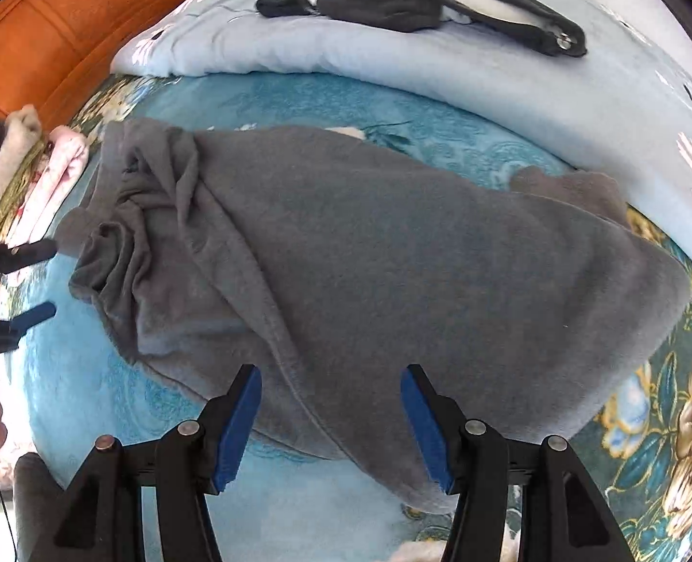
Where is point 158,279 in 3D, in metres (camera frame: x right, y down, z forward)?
(-0.149, -0.003, 0.203)

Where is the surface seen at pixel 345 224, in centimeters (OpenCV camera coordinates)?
(0.0, -3.5, 18.1)

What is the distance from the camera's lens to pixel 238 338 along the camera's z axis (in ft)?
0.566

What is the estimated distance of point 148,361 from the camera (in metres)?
0.183

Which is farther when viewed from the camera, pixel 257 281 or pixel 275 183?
pixel 275 183

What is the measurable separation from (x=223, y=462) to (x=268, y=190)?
18.0cm

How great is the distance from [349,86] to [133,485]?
0.336m

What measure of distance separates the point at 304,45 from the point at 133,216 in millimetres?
246

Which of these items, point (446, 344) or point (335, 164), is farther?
point (335, 164)

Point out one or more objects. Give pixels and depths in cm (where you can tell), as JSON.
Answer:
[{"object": "trousers", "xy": [379, 272], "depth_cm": 17.0}, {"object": "orange headboard", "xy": [40, 24]}, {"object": "bedspread", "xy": [88, 396], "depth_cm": 19.9}]

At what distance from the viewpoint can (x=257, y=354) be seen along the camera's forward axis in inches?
6.53

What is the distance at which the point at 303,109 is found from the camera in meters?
0.259

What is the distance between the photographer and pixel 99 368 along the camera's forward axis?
0.207m

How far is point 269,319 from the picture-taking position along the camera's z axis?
0.159 meters

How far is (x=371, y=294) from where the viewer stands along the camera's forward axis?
0.549 ft

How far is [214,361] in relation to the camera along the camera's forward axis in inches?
6.86

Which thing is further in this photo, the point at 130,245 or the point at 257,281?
the point at 130,245

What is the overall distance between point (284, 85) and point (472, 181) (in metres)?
0.235
